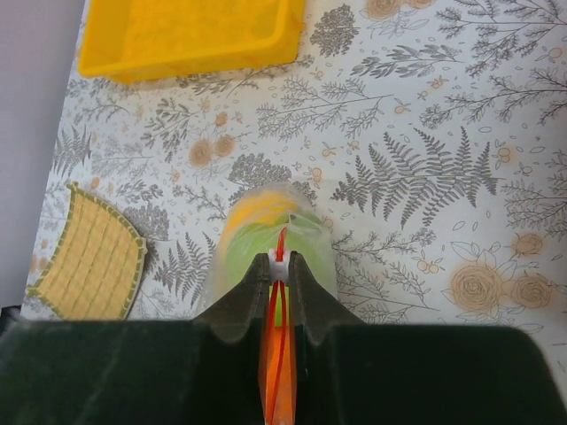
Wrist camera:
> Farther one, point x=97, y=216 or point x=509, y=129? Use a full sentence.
Given point x=97, y=216 and point x=509, y=129, the farther one from the lens is point x=97, y=216.
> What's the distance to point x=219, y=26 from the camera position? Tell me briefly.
By my estimate, point x=219, y=26 is 48.8 cm from the camera.
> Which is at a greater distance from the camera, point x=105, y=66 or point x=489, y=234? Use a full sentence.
Of point x=105, y=66 and point x=489, y=234, the more distant from the viewpoint is point x=105, y=66.
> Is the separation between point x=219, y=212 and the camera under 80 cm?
Yes.
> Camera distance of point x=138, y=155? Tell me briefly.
The depth at point x=138, y=155 is 54.1 cm.
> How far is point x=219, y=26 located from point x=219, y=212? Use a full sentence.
Measured point to point, point x=219, y=26 and point x=219, y=212 are 26.6 cm apart.
